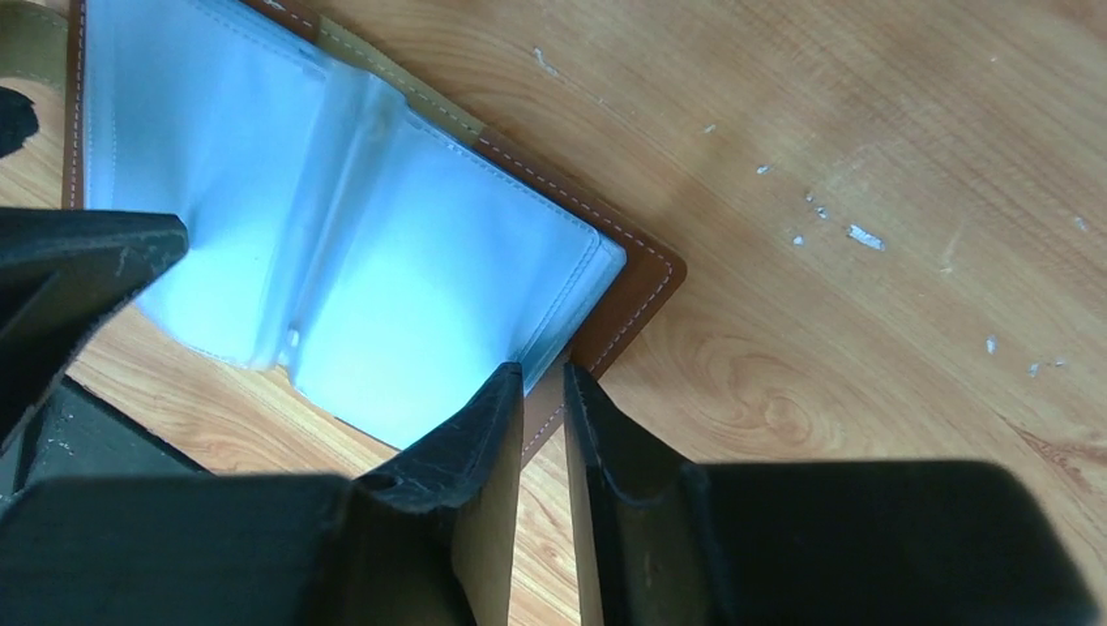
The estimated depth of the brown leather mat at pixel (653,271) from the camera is 0.134 m.
